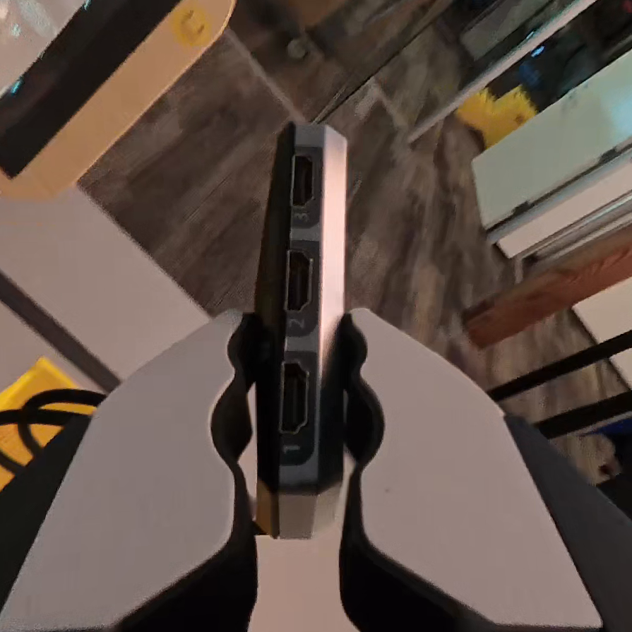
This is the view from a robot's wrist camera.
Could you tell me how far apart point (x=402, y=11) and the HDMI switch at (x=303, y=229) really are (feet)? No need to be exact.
13

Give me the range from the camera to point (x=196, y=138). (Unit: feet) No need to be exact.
7

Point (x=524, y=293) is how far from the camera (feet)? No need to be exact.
10

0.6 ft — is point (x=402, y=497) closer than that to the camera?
yes

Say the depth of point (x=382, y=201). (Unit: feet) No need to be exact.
10

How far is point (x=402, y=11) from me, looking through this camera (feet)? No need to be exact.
11

